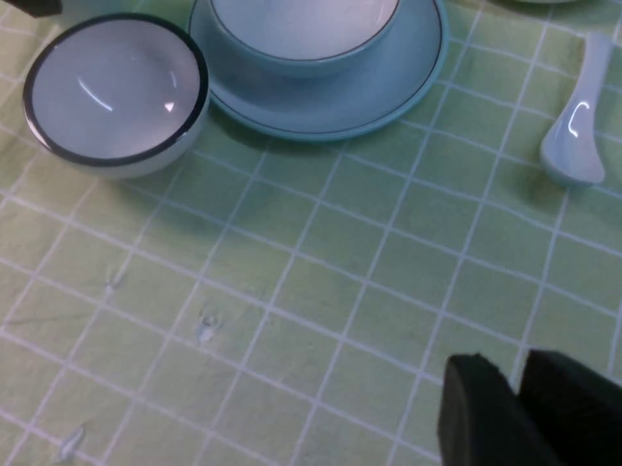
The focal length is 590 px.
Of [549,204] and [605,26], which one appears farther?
[605,26]

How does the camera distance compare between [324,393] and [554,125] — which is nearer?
[324,393]

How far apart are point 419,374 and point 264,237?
12.7cm

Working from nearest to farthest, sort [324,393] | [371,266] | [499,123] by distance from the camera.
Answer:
[324,393] → [371,266] → [499,123]

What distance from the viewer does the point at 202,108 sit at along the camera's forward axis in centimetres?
35.5

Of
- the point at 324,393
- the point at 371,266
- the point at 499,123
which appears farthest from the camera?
the point at 499,123

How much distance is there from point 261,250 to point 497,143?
176mm

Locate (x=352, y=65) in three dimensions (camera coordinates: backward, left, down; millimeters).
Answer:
(-384, -26, -109)

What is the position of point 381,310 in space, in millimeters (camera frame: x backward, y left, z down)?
(-359, -43, 47)

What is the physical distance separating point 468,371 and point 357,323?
255 millimetres

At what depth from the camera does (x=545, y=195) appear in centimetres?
38.9

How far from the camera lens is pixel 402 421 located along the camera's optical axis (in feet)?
1.093

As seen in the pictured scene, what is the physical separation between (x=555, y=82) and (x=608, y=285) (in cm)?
15.1

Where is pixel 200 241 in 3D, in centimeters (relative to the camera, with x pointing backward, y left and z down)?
(-37.6, 7.1, 0.6)

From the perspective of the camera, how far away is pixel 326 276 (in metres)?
0.367

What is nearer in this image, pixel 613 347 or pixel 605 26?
pixel 613 347

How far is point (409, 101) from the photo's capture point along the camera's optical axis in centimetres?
39.6

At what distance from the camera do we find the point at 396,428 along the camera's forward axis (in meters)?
0.331

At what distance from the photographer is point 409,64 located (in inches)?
16.34

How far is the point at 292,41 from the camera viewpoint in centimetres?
39.3

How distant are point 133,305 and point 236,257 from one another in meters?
0.070

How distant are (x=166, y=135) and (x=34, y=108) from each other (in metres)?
0.081

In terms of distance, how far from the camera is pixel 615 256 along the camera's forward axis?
37.2 centimetres
